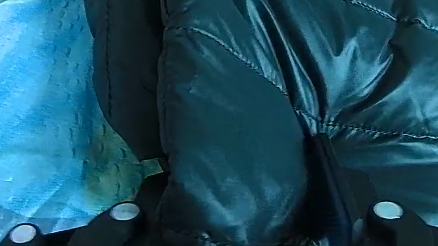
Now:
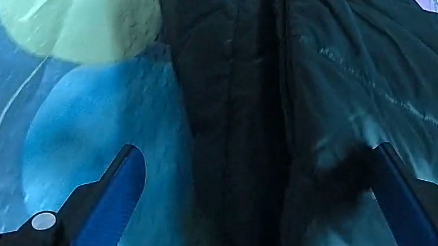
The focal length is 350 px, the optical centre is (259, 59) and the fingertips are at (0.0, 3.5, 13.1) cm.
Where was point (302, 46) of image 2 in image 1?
out of view
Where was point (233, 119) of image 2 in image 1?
[110, 5]
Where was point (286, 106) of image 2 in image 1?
out of view
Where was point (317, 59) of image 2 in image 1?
out of view
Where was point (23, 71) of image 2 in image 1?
out of view
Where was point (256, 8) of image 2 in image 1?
out of view
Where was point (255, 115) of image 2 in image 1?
out of view
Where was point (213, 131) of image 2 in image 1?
[99, 25]
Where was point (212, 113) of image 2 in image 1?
[96, 9]
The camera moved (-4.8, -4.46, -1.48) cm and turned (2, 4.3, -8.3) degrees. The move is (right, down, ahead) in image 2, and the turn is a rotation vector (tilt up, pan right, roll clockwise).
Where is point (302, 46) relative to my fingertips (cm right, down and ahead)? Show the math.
Same point in image 1: out of view, so can't triangulate
Depth by eye: about 13.0 cm
Right of the camera = (x - centre x) * depth / focal length = (302 - 259) * 13.0 / 350 = 1.6 cm
Down from the camera = (y - centre y) * depth / focal length = (46 - 59) * 13.0 / 350 = -0.5 cm
From the fingertips = (right, down, depth) - fingertips = (1.6, -0.5, 13.0) - (0.0, 3.5, 13.1) = (1.6, -4.0, -0.1) cm
Is that point where the fingertips would close? no
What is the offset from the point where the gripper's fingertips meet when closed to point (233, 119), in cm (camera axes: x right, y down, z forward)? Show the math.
Same point in image 1: (110, 5)
Lens distortion: large, but it mostly cancels out here
With the camera's turn undone = (110, 5) rotated by (-2, -4.3, 8.3) degrees = (88, -8)
Disparity in x = 88 - 233 = -145 px
Pixels from centre = 88 - 259 = -171 px
Depth = (focal length * move right - pixels from centre * move ahead) / disparity = (350 * (-4.8) - (-171) * (-1.48)) / (-145) = (-1680 - 253.08) / (-145) = -1933.08 / (-145) = 13.3 cm
Right of the camera = (x - centre x) * depth / focal length = (233 - 259) * 13.3 / 350 = -1.0 cm
Down from the camera = (y - centre y) * depth / focal length = (119 - 59) * 13.3 / 350 = 2.3 cm
From the fingertips = (right, down, depth) - fingertips = (-1.0, 2.3, 13.3) - (0.0, 3.5, 13.1) = (-1.0, -1.2, 0.2) cm
Is that point where the fingertips would close? maybe
